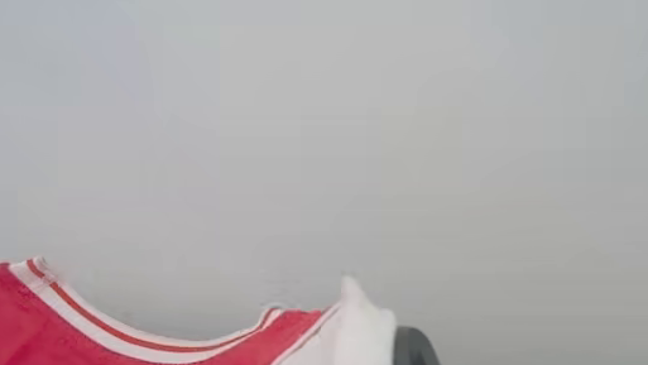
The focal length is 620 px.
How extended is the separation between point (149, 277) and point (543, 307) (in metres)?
0.382

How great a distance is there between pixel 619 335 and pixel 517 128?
22.5 centimetres

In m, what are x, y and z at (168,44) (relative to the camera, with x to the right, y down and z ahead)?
(-0.109, -0.097, 0.465)

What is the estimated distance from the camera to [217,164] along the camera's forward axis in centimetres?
52.1

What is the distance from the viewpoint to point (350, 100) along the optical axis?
0.451 metres

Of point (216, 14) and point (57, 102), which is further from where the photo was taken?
point (57, 102)

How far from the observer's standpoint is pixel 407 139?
0.457 meters

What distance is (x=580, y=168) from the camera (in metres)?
0.430

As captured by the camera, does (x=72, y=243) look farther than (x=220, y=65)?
Yes

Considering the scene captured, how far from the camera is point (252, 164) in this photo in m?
0.511

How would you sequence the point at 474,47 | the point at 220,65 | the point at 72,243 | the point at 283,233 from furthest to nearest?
the point at 72,243
the point at 283,233
the point at 220,65
the point at 474,47

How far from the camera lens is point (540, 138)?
1.396ft

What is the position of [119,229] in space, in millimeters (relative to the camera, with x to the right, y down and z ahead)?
(-191, 46, 606)

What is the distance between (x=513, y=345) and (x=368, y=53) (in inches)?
11.96

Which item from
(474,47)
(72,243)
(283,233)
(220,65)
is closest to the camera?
(474,47)

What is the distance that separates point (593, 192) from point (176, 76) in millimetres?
317

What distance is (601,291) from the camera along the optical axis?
0.488 m

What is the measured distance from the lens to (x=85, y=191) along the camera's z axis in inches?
23.03

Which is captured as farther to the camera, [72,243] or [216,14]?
[72,243]

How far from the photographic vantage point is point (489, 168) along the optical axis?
452 mm

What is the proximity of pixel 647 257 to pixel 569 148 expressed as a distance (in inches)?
4.59

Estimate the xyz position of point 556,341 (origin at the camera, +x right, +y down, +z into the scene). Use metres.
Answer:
(0.208, 0.143, 0.536)

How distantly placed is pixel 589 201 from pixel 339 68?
20.4cm
